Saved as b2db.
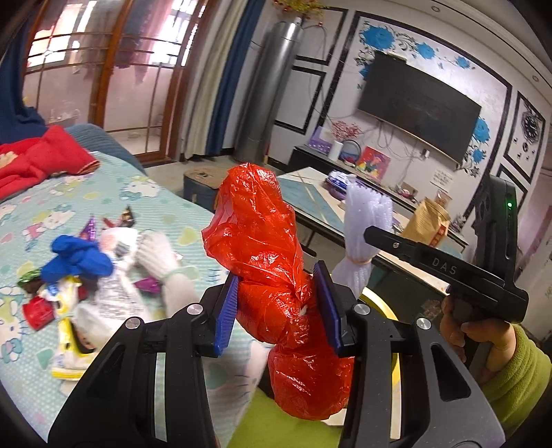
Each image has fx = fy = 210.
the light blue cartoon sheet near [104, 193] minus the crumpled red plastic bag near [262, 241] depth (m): 0.216
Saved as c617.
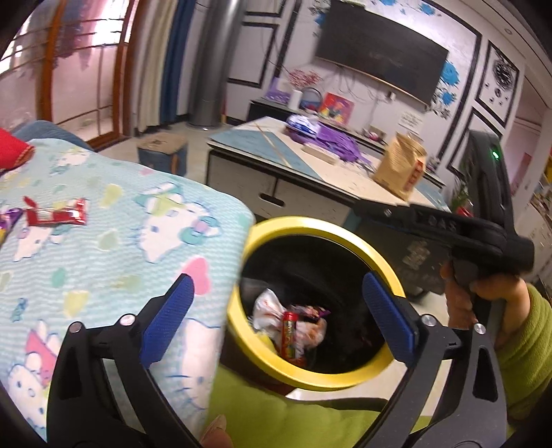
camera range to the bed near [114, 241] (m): 0.164
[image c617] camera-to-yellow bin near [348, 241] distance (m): 0.359
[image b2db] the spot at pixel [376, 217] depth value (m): 0.193
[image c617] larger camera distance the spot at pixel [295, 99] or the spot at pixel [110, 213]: spot at pixel [295, 99]
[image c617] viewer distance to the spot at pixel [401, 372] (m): 0.608
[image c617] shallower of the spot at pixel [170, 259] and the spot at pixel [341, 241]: spot at pixel [170, 259]
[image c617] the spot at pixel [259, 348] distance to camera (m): 0.180
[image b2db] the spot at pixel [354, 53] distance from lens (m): 1.703
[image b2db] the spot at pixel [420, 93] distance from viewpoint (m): 1.468
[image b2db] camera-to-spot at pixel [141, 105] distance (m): 1.454
